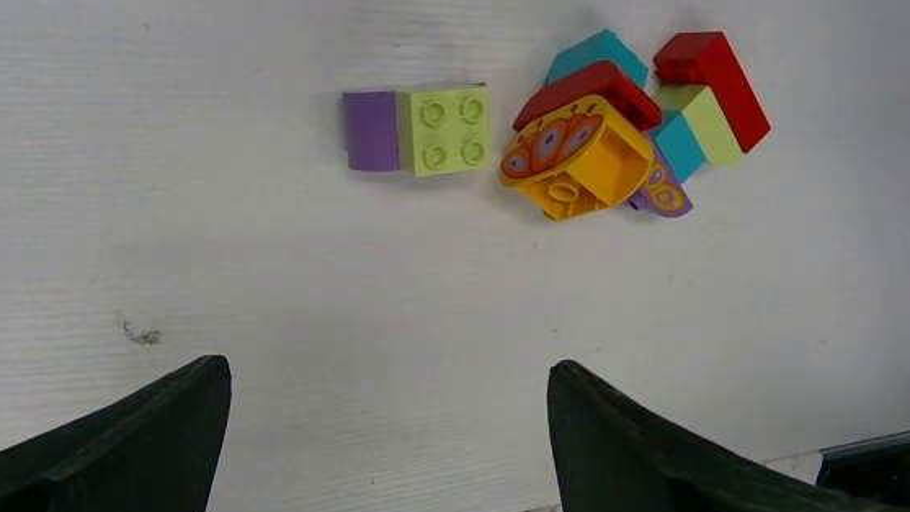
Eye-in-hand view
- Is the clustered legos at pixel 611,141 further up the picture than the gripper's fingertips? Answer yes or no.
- Yes
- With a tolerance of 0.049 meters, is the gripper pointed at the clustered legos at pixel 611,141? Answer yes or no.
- No
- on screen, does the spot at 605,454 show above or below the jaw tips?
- Below
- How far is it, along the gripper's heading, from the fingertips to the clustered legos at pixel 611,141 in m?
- About 0.134 meters
